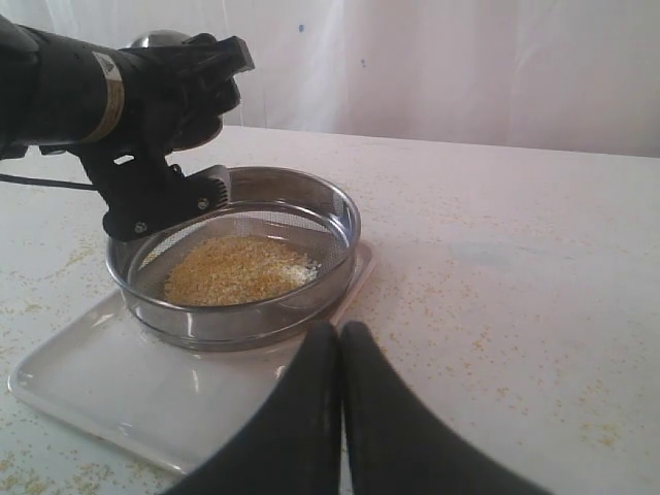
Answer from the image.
- depth reading for the sieve at pixel (342, 219) (m): 0.455
- camera-nearest of point (18, 102) and point (414, 29): point (18, 102)
- Euclidean distance point (614, 238) to the sieve at pixel (342, 219) (m): 0.262
